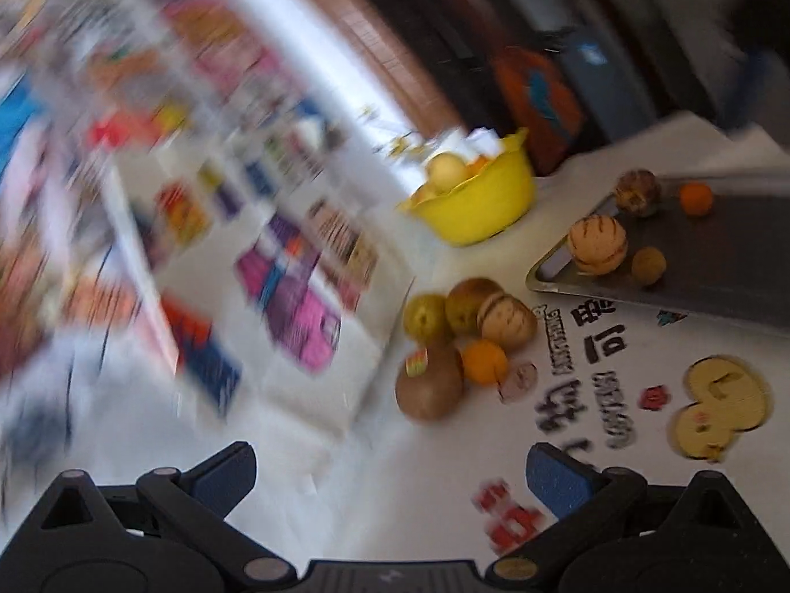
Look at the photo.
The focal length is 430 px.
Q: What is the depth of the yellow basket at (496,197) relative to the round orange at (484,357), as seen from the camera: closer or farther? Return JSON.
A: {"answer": "farther"}
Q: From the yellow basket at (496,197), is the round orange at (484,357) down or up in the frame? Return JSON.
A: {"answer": "down"}
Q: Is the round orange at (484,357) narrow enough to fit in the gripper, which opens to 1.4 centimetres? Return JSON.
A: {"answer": false}
